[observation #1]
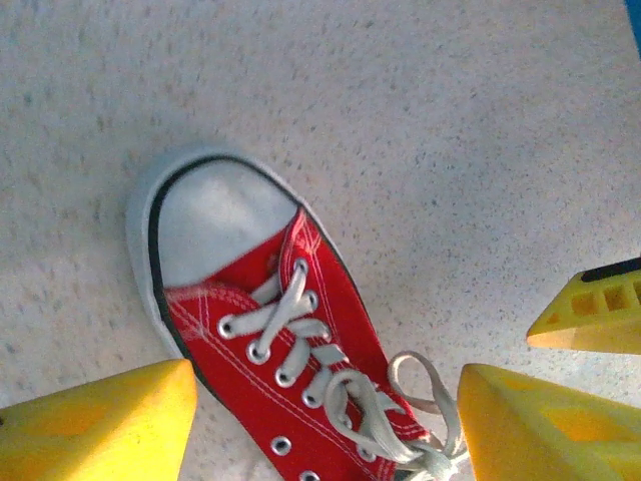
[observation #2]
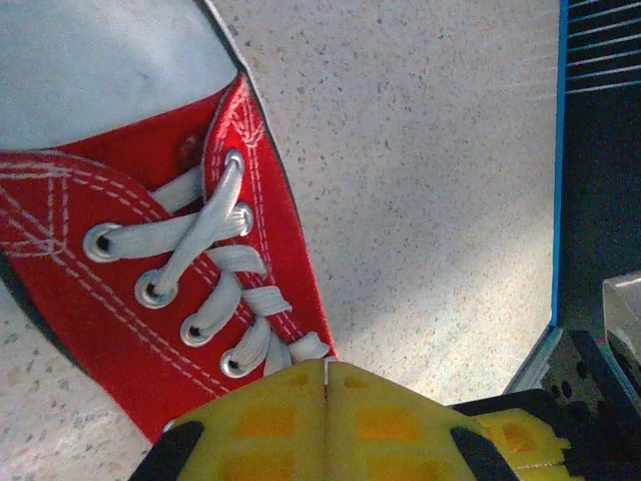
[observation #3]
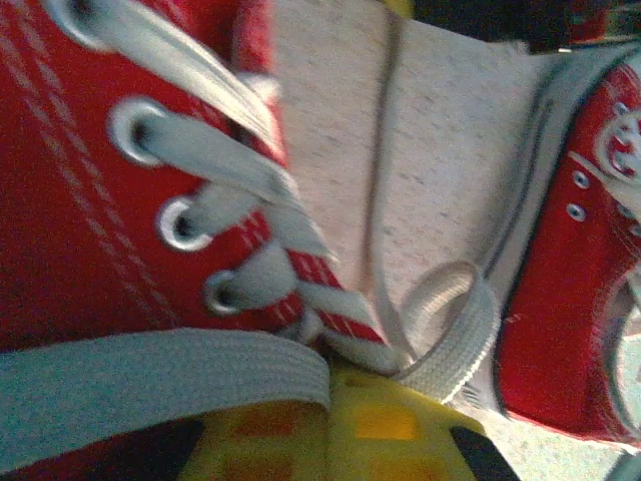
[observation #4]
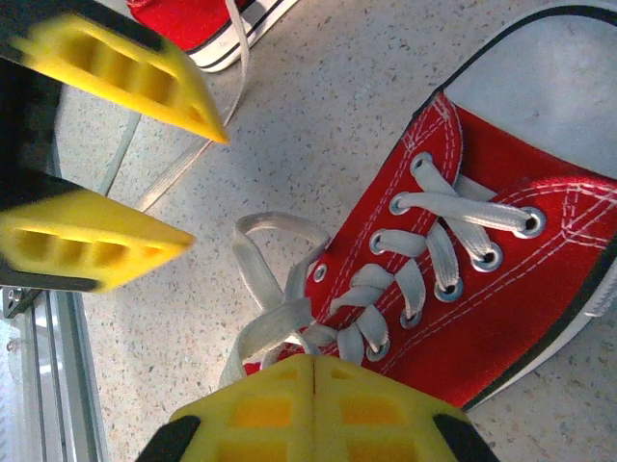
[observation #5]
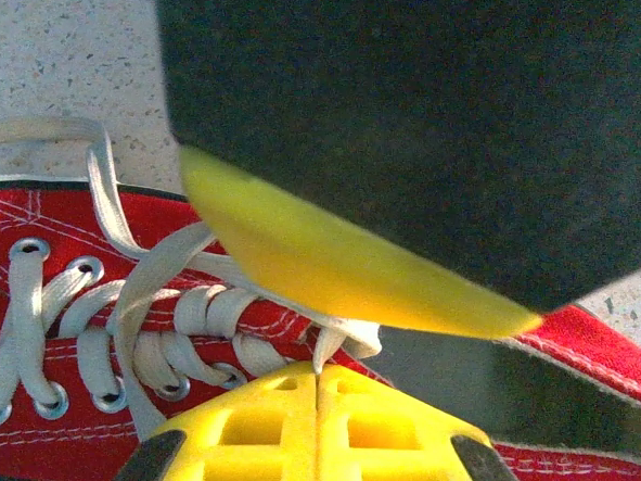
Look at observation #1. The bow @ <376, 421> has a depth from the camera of 6 inches.
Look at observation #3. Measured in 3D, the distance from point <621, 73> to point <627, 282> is 5 inches.
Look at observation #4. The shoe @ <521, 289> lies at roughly 5 inches from the camera.
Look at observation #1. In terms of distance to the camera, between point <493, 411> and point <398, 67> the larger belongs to point <398, 67>.
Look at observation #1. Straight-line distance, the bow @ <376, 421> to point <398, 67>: 9 inches.
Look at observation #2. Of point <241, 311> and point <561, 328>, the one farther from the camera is point <561, 328>.
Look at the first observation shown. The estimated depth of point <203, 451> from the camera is 7 inches.
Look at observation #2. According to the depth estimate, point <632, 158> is 20 inches from the camera.
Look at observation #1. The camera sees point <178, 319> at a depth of 6 inches.
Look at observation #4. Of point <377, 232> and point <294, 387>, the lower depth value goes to point <294, 387>.
